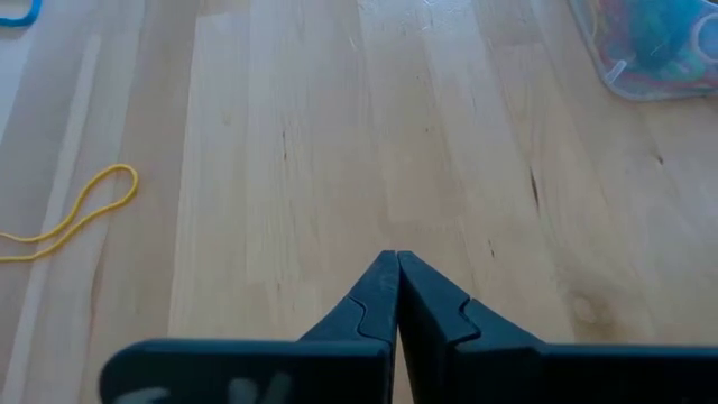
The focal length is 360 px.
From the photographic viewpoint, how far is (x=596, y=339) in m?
0.198

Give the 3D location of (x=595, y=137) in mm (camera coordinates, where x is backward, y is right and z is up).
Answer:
(-246, 159, 47)

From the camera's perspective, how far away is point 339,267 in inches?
8.76

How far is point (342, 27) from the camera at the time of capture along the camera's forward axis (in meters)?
0.298

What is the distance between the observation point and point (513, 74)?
0.884 ft

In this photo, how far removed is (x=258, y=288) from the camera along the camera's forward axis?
0.723 feet

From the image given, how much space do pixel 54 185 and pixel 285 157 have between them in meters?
0.167

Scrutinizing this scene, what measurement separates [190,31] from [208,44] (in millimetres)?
23

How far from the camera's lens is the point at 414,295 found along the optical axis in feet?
0.259

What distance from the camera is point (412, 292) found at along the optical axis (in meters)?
0.083

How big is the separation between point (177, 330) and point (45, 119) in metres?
0.208

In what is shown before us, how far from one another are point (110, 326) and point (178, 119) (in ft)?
0.489

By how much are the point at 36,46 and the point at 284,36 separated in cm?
21.7

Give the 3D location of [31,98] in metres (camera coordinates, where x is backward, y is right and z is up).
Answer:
(-0.289, -0.265, 0.087)

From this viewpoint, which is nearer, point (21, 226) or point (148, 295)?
point (148, 295)

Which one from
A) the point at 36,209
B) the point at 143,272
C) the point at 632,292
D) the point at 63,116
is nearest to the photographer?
the point at 632,292

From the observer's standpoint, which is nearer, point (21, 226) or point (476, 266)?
point (476, 266)

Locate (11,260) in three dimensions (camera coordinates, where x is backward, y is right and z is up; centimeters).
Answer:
(-23.7, -23.0, -3.6)

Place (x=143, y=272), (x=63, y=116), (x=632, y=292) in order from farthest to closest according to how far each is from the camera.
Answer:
1. (x=63, y=116)
2. (x=143, y=272)
3. (x=632, y=292)

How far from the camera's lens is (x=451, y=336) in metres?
0.063

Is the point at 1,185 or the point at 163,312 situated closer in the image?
the point at 163,312

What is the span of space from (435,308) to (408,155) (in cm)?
18.6

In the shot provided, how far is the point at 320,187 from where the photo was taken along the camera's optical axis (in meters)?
0.244
